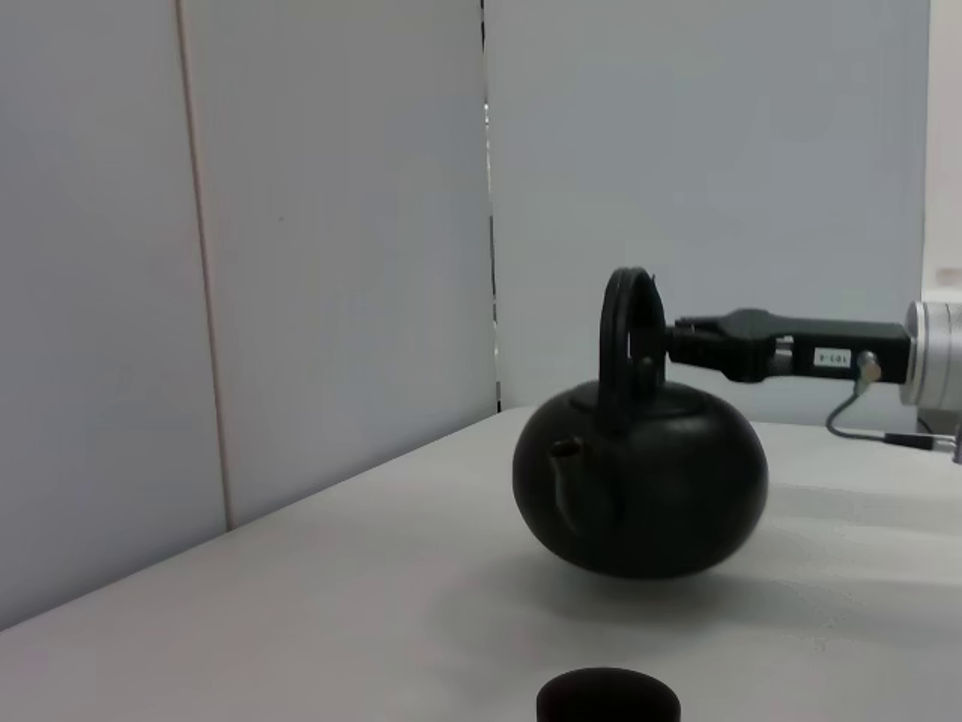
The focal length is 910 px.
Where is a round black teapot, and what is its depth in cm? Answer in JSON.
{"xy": [645, 482], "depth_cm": 41.8}
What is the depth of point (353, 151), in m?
0.736
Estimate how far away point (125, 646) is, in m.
0.462
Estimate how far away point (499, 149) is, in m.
0.931
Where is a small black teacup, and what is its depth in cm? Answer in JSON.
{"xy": [609, 700], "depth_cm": 33.8}
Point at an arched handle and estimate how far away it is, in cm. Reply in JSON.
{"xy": [632, 319], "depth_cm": 45.4}
